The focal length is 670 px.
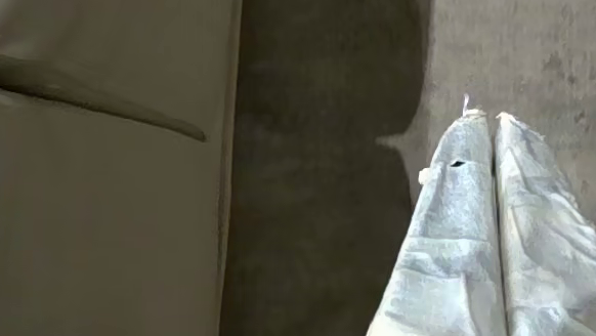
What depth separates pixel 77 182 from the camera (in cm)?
27.4

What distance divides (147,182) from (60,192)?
0.256 ft

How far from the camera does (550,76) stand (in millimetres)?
564

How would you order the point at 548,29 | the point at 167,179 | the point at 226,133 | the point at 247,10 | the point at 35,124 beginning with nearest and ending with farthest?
the point at 35,124 < the point at 167,179 < the point at 226,133 < the point at 548,29 < the point at 247,10

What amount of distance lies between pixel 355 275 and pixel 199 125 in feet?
0.796

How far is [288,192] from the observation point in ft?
1.990

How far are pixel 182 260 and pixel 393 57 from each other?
300mm

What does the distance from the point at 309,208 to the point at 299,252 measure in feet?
0.131

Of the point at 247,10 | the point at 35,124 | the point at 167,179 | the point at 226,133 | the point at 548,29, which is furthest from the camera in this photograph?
the point at 247,10

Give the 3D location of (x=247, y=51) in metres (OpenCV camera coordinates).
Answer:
(-0.043, -0.105, 0.623)

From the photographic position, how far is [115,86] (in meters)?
0.300

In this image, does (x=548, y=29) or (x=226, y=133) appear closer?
(x=226, y=133)

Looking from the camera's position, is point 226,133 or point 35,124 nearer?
point 35,124

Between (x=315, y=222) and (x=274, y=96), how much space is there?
11.9 cm

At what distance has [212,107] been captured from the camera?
0.430 m

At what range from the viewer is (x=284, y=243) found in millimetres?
605

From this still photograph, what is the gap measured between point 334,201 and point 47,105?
0.363m

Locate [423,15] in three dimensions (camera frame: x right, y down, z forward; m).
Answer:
(0.114, -0.137, 0.591)

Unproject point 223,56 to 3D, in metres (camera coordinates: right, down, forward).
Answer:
(-0.044, -0.069, 0.434)

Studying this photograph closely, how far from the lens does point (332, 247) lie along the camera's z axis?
0.595 m

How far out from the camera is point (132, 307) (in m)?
0.318

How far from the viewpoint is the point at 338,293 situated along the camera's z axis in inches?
23.30

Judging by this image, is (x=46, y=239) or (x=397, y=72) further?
(x=397, y=72)
